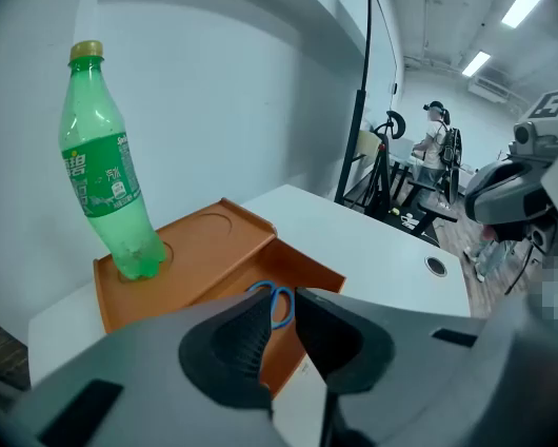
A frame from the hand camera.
Q: For point 323,80 and the blue handle at 279,305, how much farther from the camera is the first? Report lengths in mm. Just the number.
A: 493
Q: For point 393,229 and point 218,246, how much farther from the camera is the first? Report lengths in mm. Just the number.
A: 174
Q: For point 176,131 and point 187,224, how much farther from the camera is the first? Report lengths in mm. Just the number.
A: 118
Q: For point 279,96 and point 195,229, how much farther from the camera is the first? Report lengths in mm. Just the number.
A: 329
Q: What's the spatial distance between point 323,80 and the blue handle at 279,305? Report lengths in mm. Just the number.
A: 1101
Q: I'm wondering how far point 195,229 is from point 187,224. Report lengths in mm. Just the number.
A: 20
Q: What distance separates point 279,96 from point 218,246? Report lengths in mm. Just the number.
A: 675
